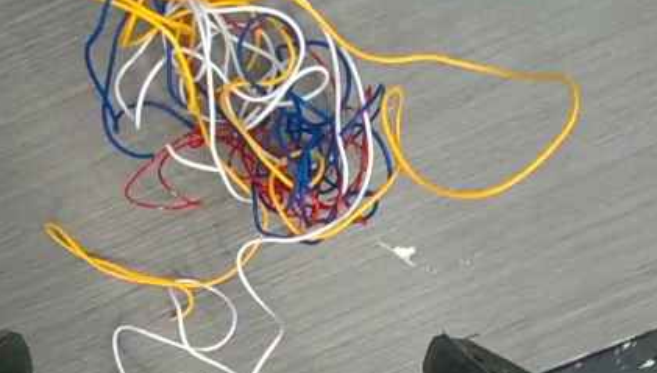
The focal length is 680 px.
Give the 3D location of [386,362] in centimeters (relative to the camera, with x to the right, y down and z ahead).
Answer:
(3.0, 9.5, 36.0)

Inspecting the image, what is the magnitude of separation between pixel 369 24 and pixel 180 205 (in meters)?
0.12

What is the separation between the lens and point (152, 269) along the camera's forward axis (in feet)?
1.05

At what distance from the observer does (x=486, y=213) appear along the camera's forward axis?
1.146ft

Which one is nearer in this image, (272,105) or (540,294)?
(272,105)

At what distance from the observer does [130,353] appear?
33.0 cm

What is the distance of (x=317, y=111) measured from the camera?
1.031ft

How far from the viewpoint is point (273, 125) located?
1.004ft

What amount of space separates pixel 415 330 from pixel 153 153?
0.539 ft

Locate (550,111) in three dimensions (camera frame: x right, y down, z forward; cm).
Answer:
(10.5, -3.5, 34.3)

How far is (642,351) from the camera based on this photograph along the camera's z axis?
1.276 feet

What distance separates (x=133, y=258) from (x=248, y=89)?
98mm

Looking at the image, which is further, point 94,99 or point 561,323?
point 561,323

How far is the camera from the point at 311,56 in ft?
1.03

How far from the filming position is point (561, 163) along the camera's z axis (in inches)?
13.80

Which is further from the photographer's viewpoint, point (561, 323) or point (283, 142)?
point (561, 323)

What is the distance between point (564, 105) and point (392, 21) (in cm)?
9.5

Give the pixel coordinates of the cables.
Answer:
[259,119]
